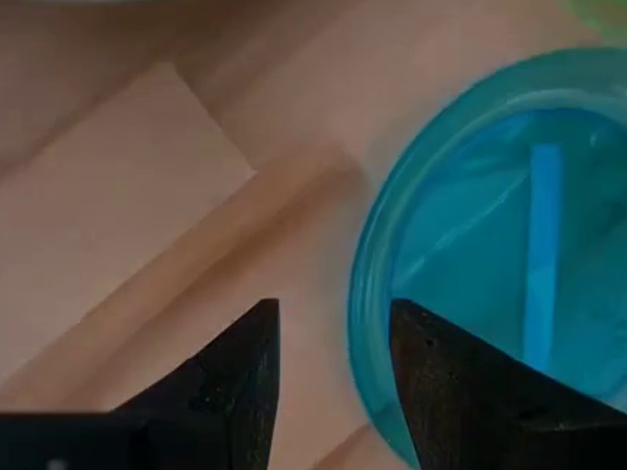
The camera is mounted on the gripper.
Tell me: the spot at (383, 463) or the planked tabletop at (42, 221), which is nearer the camera?
=> planked tabletop at (42, 221)
Find out if the cyan plate at (621, 249) is farther than 300 millimeters from the camera
=> No
For this image, determine the depth of the spot at (310, 411). [millimetres] Digits only.
=> 168
Could you work out the distance between the spot at (274, 49) and the planked tabletop at (42, 221) in millimetres? Digits only.
=> 83
Please tell me whether the spot at (519, 282) or the spot at (221, 175) is farther from the camera.
=> spot at (519, 282)
The spot at (365, 57) is how far from the camera in millimetres? Digits only.
=> 146
